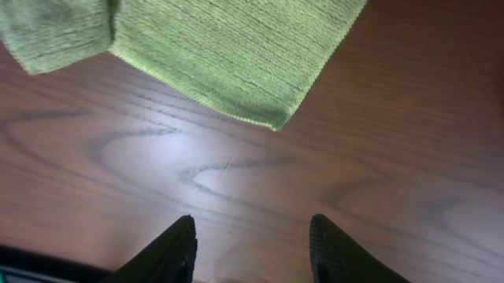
To aim the arm at the light green cloth at column 239, row 52, jog it 0.9cm left and 5.1cm up.
The light green cloth at column 239, row 52 sits 20.0cm from the camera.
